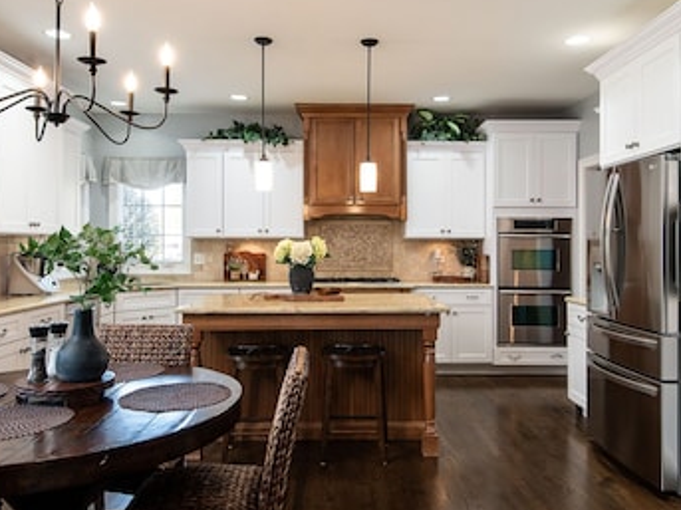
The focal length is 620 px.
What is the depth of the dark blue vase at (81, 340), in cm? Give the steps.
Edges: (81, 305), (81, 383)
True size ≈ 26.3 cm
Size in the image = 383 − 305 = 78 px
Distance from the camera = focal length × true size / size in the image = 620 × 26.3 / 78 = 209.1 cm
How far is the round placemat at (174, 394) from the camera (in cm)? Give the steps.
Edges: (118, 402), (231, 392)
True size ≈ 38.0 cm
Size in the image = √((231 − 118)² + (402 − 392)²) = 113 px
Distance from the camera = focal length × true size / size in the image = 620 × 38.0 / 113 = 208.5 cm
